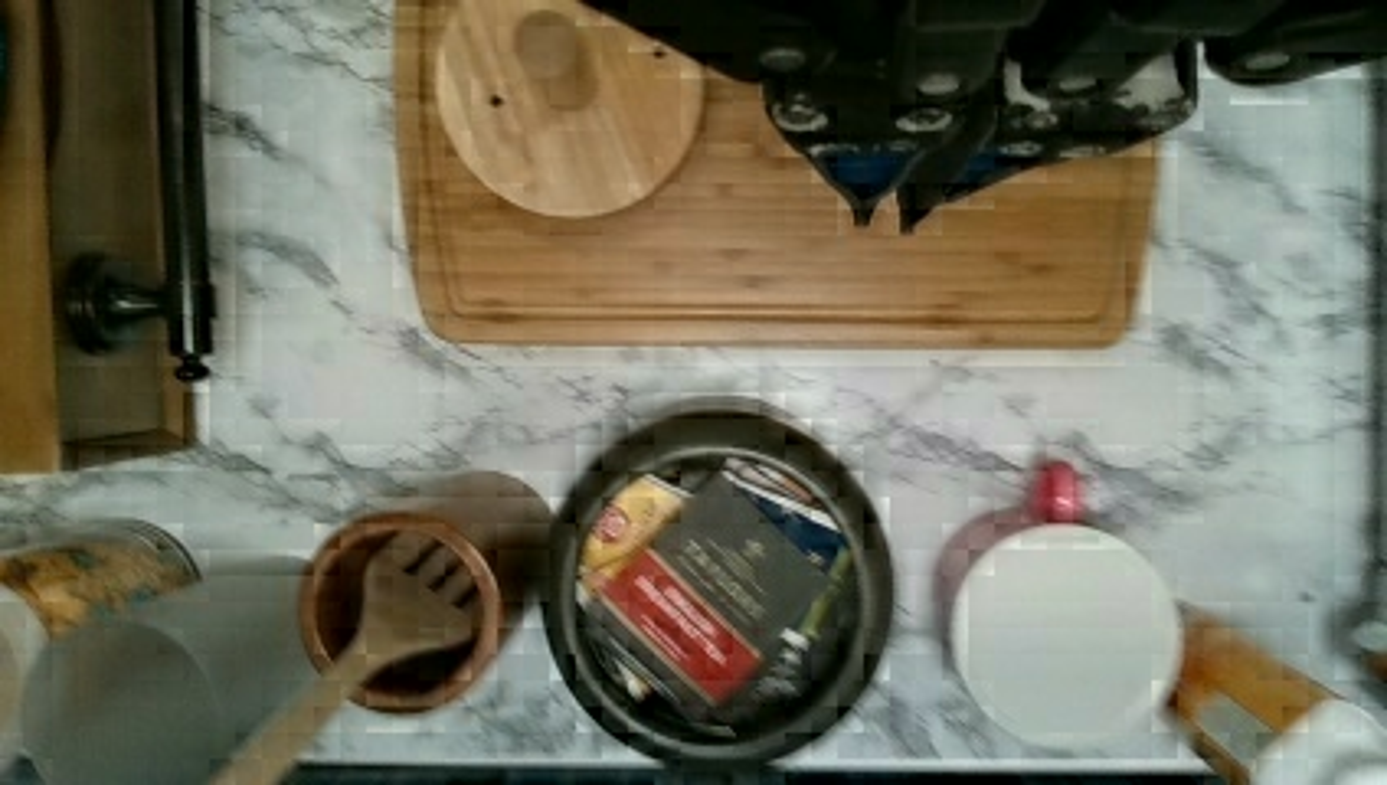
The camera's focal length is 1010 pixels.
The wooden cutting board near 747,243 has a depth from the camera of 0.57 m.
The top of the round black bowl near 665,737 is 0.14 m above the work surface.
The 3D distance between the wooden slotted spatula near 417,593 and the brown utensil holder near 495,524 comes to 0.05 m.
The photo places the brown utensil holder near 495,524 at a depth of 0.49 m.
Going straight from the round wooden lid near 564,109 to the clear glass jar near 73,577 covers 0.34 m.
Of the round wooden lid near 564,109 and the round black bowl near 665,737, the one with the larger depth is the round wooden lid.
